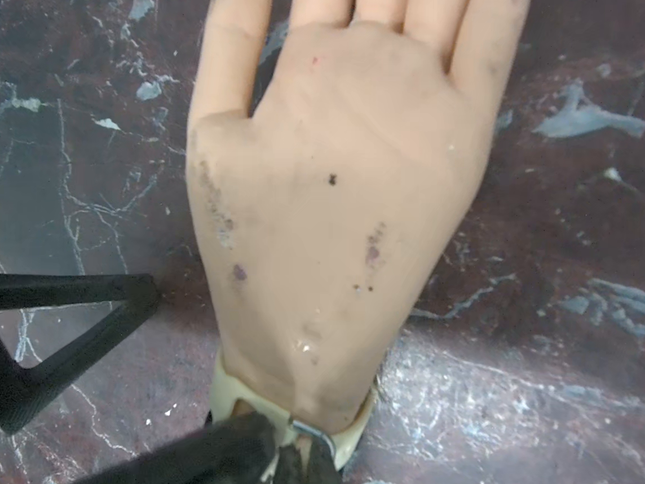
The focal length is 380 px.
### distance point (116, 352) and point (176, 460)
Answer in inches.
Close to 5.2 inches.

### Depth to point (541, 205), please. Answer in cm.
Somewhere near 12.0 centimeters.

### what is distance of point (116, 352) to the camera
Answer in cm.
The depth is 18.9 centimeters.

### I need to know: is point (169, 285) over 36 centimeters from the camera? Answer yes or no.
No

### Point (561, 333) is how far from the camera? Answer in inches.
About 4.9 inches.

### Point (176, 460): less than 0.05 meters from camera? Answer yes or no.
No

